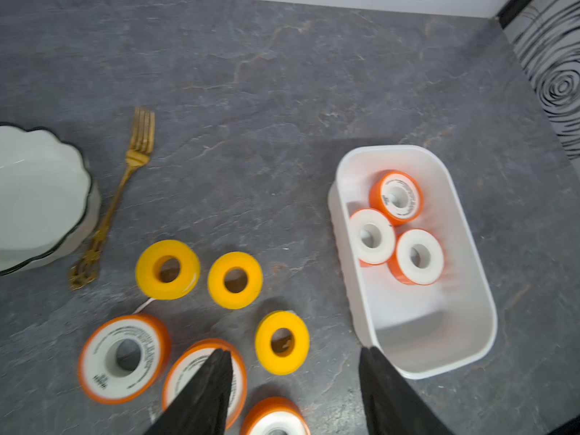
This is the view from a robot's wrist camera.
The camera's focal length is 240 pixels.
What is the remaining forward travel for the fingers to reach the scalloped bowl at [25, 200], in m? Looks like 0.176 metres.
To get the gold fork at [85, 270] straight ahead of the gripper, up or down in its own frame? For pointing at the gold fork at [85, 270], the required vertical shift in the tool frame is down.
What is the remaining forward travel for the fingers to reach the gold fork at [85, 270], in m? Looks like 0.145 metres.
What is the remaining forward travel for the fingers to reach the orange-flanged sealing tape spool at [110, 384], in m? Looks like 0.072 metres.
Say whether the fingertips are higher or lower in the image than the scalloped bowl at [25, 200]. The fingertips are lower in the image.
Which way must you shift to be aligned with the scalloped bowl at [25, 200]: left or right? Left, that's it.
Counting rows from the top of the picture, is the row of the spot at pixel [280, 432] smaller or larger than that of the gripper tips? The row number is larger for the spot at pixel [280, 432].
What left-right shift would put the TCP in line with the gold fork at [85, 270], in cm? Approximately 22.1 centimetres left.
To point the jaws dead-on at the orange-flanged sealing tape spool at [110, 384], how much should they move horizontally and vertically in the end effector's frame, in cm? The gripper should go 16.8 centimetres left and 13.7 centimetres down.
